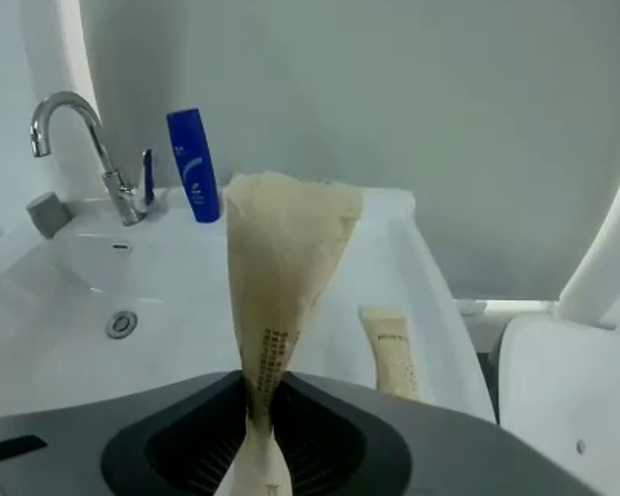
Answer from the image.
Q: From the camera, how far is the tan paper packet seen at 277,271? Use inches. Use a full sentence.
A: The range from the camera to the tan paper packet seen at 277,271 is 3.2 inches.
Q: Distance of the spot at 265,245 from camera < 6 inches?
A: Yes.
Q: The spot at 194,393 — depth? Use inches. Use a full sentence.
A: The camera is separated from the spot at 194,393 by 2.7 inches.
Q: How far does the camera sit from the spot at 413,262? Use inches. Tell me briefly.
A: The spot at 413,262 is at a depth of 13.0 inches.
Q: How far is the spot at 77,339 from where the picture was taken? Use inches. Use a full sentence.
A: Seen from the camera, the spot at 77,339 lies at a depth of 12.1 inches.
Q: How far away from the viewer does the spot at 446,139 sit? Use inches. Use a full sentence.
A: By my estimate, the spot at 446,139 is 16.9 inches from the camera.
